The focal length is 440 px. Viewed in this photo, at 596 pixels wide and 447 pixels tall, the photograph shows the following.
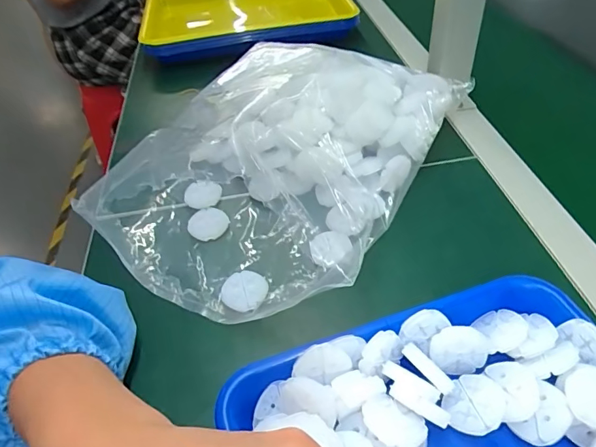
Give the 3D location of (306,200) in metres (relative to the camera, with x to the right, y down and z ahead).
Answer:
(0.009, -0.022, 0.440)

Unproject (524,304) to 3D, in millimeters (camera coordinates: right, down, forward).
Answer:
(157, 56, 308)

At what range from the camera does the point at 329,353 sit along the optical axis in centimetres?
27.4

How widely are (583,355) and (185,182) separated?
37.6 centimetres

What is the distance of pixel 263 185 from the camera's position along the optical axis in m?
0.454

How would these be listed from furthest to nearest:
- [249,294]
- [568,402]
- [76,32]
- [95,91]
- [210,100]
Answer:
[95,91] > [76,32] > [210,100] > [249,294] > [568,402]

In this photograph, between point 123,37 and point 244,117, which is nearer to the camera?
point 244,117

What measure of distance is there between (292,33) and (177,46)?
0.184 metres

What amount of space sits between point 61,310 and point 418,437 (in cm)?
23.0

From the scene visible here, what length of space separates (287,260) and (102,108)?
3.830ft

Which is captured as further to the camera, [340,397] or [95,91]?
[95,91]

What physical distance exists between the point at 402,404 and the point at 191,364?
0.158 metres

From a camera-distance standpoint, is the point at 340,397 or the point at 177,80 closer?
the point at 340,397

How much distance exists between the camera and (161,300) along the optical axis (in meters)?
0.371

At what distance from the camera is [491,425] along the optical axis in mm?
253

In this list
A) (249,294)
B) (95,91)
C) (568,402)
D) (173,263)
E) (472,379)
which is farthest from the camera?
(95,91)

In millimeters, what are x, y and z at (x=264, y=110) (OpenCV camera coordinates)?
(-33, -112, 442)

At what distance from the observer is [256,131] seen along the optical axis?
1.552 feet

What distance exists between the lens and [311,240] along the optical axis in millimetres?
397

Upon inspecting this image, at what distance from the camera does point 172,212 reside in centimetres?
44.5

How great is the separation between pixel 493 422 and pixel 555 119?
49.3cm

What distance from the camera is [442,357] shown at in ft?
0.934

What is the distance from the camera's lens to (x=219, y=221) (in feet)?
1.385
